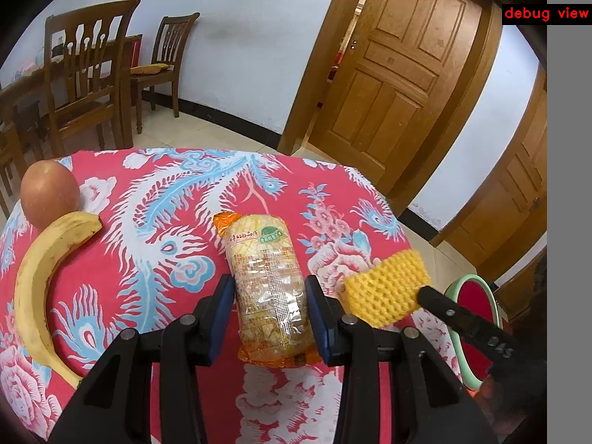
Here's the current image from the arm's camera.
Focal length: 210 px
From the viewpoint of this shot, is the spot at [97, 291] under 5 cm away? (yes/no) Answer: no
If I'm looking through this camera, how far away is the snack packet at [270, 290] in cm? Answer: 10.8
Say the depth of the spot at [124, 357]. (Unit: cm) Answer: 5.0
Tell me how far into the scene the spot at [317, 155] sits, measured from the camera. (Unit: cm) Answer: 153.3
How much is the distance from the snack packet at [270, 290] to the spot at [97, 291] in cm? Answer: 14.0
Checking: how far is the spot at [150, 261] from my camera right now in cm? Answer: 15.2
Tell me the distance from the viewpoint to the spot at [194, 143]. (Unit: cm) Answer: 126.5
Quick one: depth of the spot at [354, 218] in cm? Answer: 26.2
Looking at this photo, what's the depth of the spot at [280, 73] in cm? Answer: 105.1
